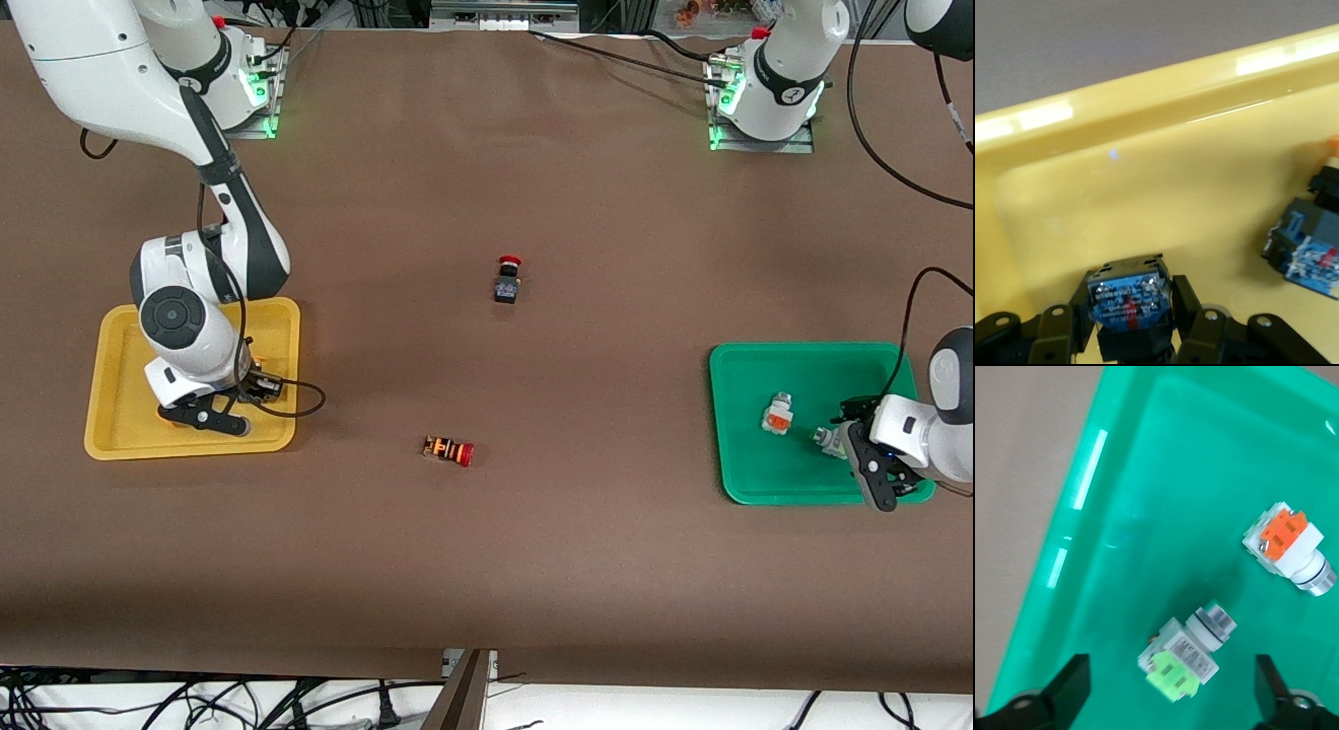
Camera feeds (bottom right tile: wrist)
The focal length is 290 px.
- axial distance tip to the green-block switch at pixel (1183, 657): 2.1 cm
